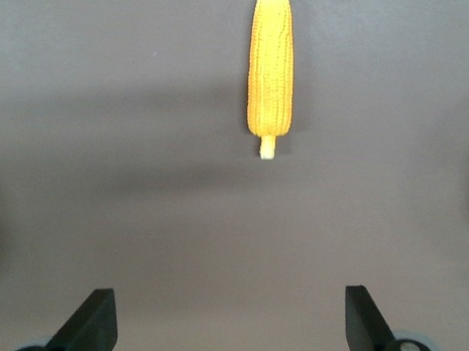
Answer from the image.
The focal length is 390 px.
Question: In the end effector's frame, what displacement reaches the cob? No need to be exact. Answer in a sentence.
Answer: In the end effector's own frame, reaching the cob takes a move of 3 centimeters right, 15 centimeters up and 26 centimeters forward.

